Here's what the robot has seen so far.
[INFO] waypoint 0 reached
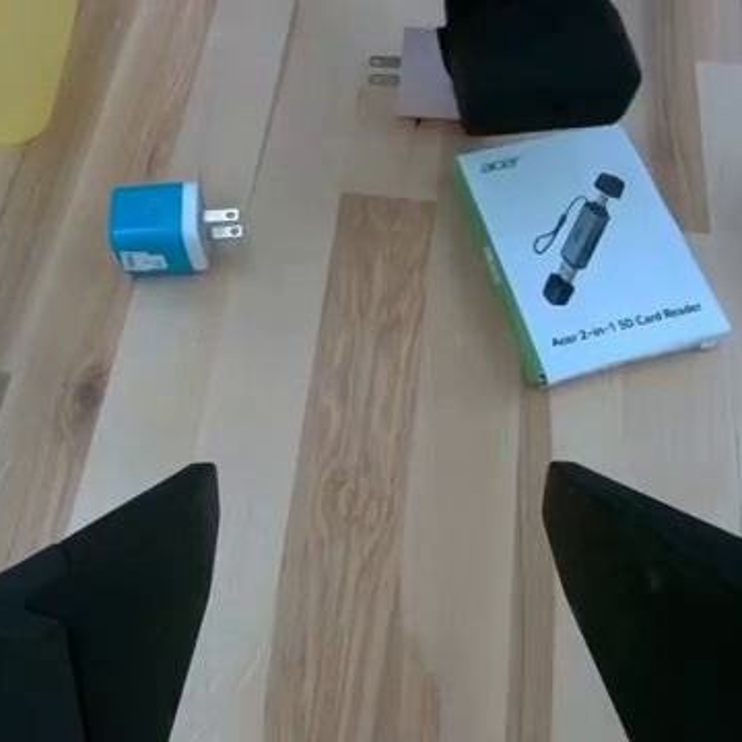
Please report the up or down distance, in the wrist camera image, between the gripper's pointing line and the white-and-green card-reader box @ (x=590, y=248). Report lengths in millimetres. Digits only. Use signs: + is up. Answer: 8
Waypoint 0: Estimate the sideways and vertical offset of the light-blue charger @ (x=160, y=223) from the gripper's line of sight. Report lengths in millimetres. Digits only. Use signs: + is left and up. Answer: (82, 20)
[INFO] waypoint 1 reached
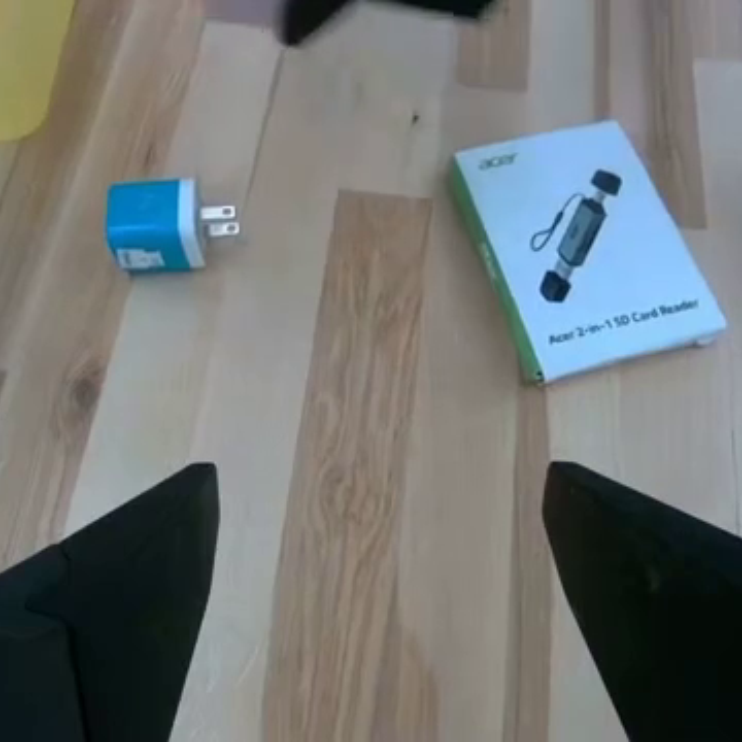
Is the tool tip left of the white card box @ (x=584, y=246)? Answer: yes
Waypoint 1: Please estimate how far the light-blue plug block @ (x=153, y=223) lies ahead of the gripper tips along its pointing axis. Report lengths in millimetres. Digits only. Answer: 193
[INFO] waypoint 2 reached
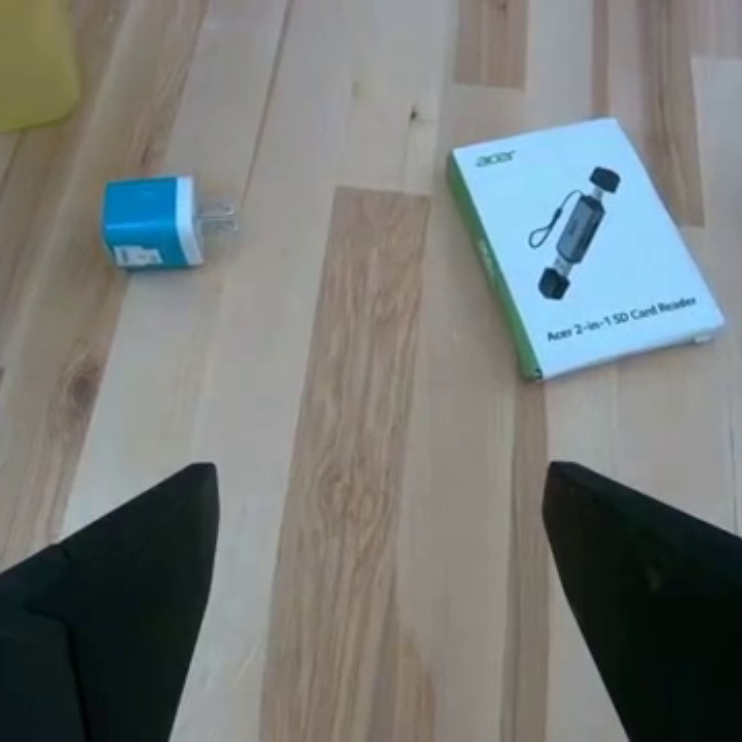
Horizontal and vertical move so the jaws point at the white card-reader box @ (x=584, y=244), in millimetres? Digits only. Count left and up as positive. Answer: (-105, 10)
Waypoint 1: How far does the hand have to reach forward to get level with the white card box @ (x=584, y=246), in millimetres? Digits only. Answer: 205
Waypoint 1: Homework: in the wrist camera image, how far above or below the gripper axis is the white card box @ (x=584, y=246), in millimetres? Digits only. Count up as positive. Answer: 9
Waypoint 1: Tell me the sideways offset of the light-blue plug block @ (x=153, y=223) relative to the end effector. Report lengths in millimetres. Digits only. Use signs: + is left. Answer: 84
